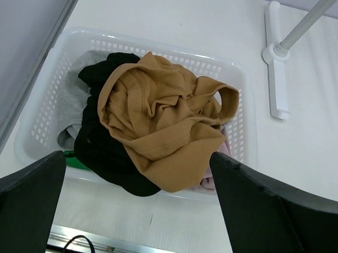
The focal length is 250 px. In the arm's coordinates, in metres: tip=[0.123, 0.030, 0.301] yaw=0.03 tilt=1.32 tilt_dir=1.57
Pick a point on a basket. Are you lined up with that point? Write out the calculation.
Basket: at (244, 97)
Spot straight below the gripper: (120, 212)
Gap right in the image ≈ 0.199 m
Gap up in the image ≈ 0.181 m
Image right, in the arm's axes = (cos(yaw), sin(yaw)) = (cos(0.03), sin(0.03)) = (1.000, 0.030)
Image up, in the arm's axes = (-sin(yaw), cos(yaw)) = (-0.030, 1.000)
Move = gap right × image right + gap up × image up = 0.199 × (1.000, 0.030) + 0.181 × (-0.030, 1.000) = (0.194, 0.187) m
Goal = tip + move = (0.123, 0.030) + (0.194, 0.187) = (0.317, 0.217) m
Distance to move = √(0.194² + 0.187²) = 0.269 m
Lined up (within 0.02 m)? 0.269 ≥ 0.02, so no
